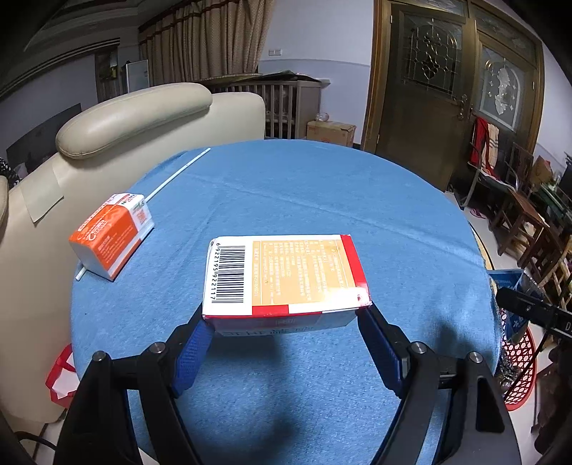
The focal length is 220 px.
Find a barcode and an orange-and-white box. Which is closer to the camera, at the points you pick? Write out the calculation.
Barcode: at (230, 274), depth ≈ 10.4 cm
Orange-and-white box: at (110, 234), depth ≈ 23.2 cm
Depths: 10.4 < 23.2
Closer: barcode
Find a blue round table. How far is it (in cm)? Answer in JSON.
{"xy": [322, 200], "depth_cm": 40.7}
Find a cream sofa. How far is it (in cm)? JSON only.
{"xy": [132, 118], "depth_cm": 37.9}
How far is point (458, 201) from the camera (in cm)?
173.3
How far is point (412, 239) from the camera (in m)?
0.329
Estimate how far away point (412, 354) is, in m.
0.065
